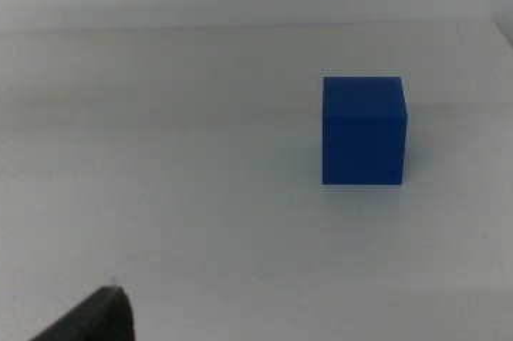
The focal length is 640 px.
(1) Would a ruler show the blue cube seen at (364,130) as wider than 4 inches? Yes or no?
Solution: No.
